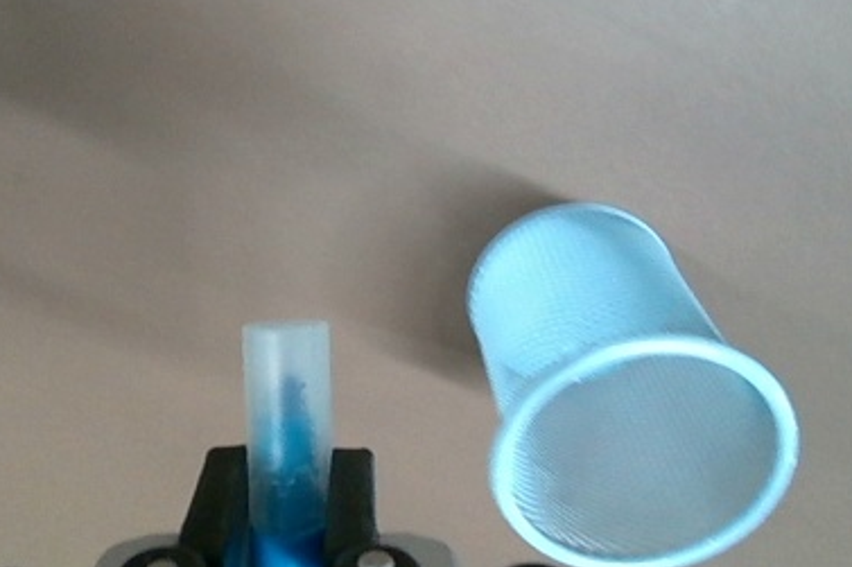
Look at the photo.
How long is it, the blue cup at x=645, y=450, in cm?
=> approx. 12.4 cm
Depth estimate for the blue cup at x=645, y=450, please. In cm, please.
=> approx. 30.1 cm
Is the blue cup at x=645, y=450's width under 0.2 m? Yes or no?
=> yes
